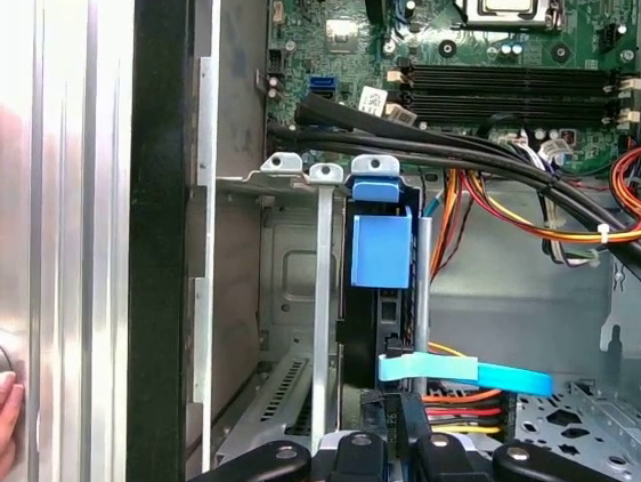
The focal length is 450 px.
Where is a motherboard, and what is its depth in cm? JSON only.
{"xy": [445, 40], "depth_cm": 29.9}
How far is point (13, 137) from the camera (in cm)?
33.1
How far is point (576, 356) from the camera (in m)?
0.32
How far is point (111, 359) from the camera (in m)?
0.33
